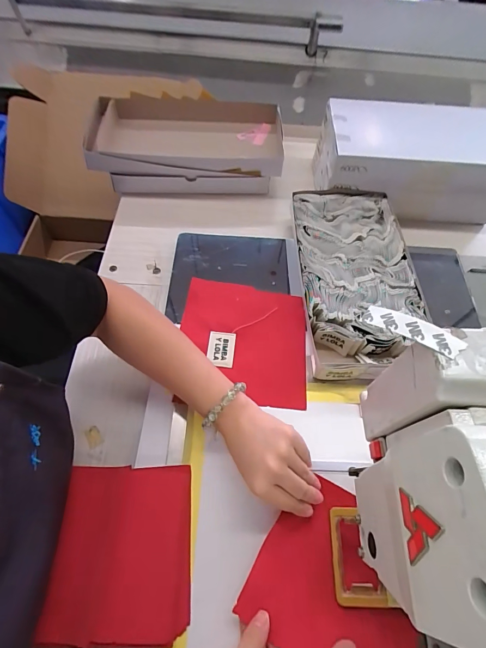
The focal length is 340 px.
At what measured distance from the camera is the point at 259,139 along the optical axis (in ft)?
2.127

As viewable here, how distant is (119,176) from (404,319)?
0.539 metres

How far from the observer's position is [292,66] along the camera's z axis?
0.932 metres

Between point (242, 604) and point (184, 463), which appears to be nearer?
point (242, 604)

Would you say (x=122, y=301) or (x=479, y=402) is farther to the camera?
(x=122, y=301)

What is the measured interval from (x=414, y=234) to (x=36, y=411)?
2.048 feet

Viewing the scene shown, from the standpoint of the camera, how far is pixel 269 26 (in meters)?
0.890

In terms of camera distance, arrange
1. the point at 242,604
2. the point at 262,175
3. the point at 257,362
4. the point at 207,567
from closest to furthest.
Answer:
the point at 242,604 → the point at 207,567 → the point at 257,362 → the point at 262,175

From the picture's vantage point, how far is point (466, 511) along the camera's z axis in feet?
0.533

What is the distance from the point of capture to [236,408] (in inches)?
14.34

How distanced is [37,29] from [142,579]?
1191 mm

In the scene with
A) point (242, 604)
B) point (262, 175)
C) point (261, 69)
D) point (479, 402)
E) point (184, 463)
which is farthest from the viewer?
point (261, 69)

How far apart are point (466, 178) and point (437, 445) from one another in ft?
1.731

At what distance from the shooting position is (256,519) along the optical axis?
1.203 ft

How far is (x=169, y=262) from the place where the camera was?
54.3cm

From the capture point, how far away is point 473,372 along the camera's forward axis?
0.193 metres

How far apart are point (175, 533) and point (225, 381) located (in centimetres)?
16.5

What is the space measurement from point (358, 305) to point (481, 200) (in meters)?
0.327

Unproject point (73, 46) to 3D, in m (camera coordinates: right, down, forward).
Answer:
(-0.428, -0.702, 0.870)

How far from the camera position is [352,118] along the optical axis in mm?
576

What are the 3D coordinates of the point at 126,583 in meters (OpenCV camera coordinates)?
(-0.114, 0.253, 0.336)

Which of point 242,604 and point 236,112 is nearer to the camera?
point 242,604

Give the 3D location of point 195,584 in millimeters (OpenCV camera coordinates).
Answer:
(-47, 258, 340)
